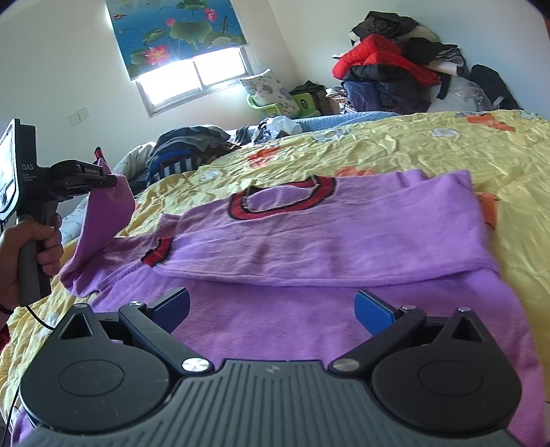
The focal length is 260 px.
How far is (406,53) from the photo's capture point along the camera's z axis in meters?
1.096

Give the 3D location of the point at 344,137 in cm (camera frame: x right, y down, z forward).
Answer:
(17.0, -21.8, 55.5)

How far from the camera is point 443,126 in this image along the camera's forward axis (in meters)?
0.436

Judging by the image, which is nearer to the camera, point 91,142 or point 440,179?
point 440,179

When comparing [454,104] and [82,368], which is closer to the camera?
[82,368]

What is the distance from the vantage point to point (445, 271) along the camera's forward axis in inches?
6.09

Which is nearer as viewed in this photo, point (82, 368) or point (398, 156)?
point (82, 368)

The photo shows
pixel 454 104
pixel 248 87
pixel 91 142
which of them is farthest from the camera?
pixel 248 87

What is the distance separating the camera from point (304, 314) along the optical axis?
0.184 metres

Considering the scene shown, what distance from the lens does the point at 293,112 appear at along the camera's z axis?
6.870 feet

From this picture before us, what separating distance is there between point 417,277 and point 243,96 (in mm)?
2534

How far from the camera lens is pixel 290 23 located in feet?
6.882

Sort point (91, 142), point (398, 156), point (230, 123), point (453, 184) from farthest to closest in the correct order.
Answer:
point (230, 123) > point (91, 142) > point (398, 156) > point (453, 184)

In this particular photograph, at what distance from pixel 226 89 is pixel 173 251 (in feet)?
7.558

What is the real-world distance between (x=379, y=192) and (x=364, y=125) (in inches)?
15.69

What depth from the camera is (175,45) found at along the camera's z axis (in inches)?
68.49

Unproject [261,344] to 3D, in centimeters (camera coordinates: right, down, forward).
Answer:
(-0.8, 8.3, 17.3)

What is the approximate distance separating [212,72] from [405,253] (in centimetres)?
251.4

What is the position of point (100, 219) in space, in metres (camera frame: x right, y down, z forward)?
(-0.255, -0.016, 0.320)

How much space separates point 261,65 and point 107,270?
103.81 inches

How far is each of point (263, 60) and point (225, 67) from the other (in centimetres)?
44.2

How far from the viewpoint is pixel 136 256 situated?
0.374 meters

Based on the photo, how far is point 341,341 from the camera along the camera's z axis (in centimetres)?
15.2
